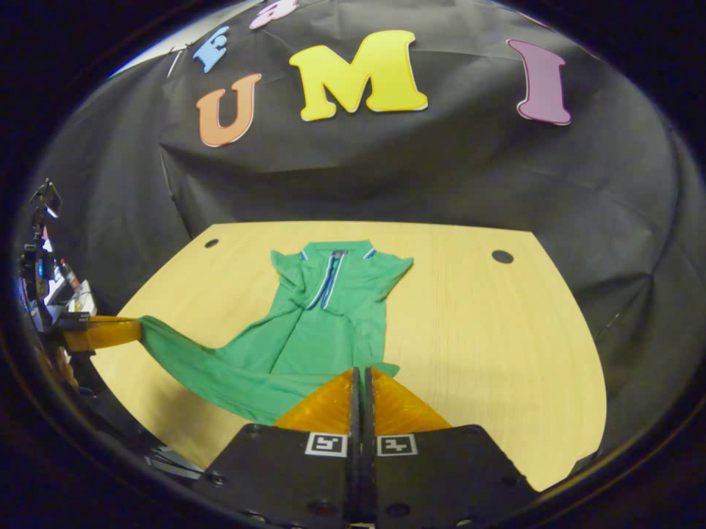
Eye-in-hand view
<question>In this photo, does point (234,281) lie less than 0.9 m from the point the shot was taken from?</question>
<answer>Yes.</answer>
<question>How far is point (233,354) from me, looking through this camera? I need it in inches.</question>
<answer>Roughly 12.8 in.</answer>
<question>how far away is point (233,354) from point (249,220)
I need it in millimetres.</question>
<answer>Roughly 669 mm.</answer>
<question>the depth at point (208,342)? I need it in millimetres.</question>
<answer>Roughly 352 mm.</answer>
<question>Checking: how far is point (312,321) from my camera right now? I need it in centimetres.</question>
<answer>Roughly 37.8 cm.</answer>
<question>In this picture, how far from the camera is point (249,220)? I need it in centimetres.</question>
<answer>Roughly 84.9 cm.</answer>
